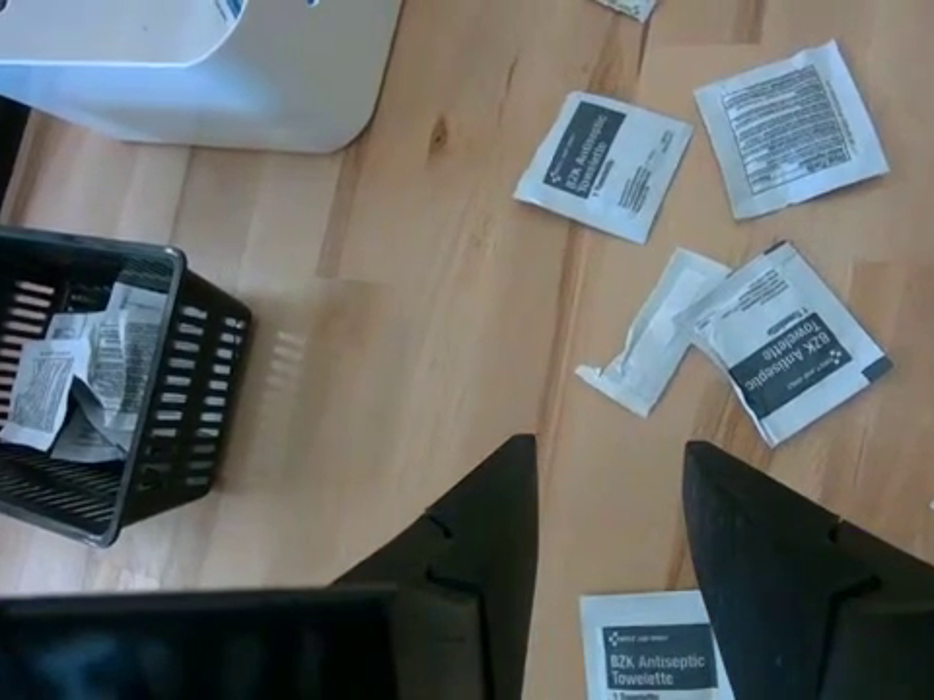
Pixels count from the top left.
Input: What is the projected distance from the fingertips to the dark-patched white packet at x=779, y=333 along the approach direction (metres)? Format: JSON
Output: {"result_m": 0.107}
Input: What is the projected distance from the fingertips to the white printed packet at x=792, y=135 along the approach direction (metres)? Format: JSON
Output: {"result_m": 0.138}
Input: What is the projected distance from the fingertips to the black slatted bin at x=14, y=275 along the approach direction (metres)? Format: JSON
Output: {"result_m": 0.202}
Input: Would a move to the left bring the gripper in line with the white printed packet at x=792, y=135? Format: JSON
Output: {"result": false}
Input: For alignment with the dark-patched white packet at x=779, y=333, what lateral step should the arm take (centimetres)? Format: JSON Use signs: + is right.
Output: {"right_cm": 6.5}
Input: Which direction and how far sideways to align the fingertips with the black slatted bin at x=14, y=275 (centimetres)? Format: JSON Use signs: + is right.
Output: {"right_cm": -27.6}
